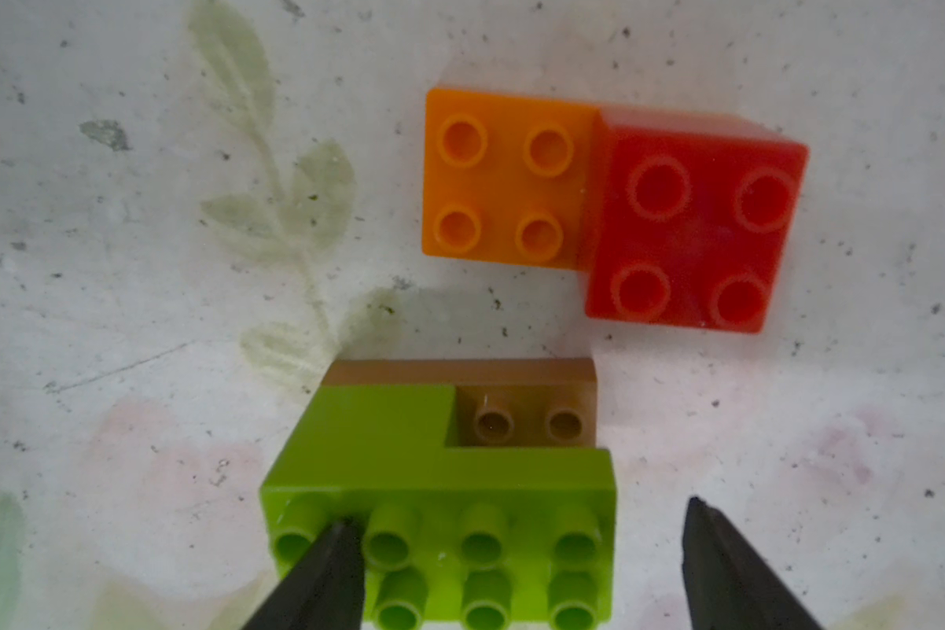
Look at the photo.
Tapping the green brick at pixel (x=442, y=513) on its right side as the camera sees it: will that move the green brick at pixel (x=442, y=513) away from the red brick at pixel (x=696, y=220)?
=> yes
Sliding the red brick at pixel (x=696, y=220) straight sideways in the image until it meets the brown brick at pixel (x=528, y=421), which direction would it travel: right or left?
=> left
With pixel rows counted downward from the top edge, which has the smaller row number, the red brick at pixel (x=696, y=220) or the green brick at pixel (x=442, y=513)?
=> the red brick
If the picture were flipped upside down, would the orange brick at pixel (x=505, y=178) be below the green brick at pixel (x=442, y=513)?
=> yes
